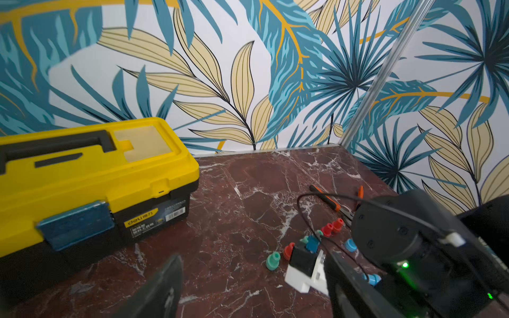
In image terms, the vertical direction the toolbox at [98, 184] must move to reach the teal-green cylindrical plastic stamp at [273, 260] is down.
The photo shows the teal-green cylindrical plastic stamp at [273, 260], relative to the toolbox at [98, 184], on the right.
depth from camera, the toolbox at [98, 184] vs the teal-green cylindrical plastic stamp at [273, 260]: closer
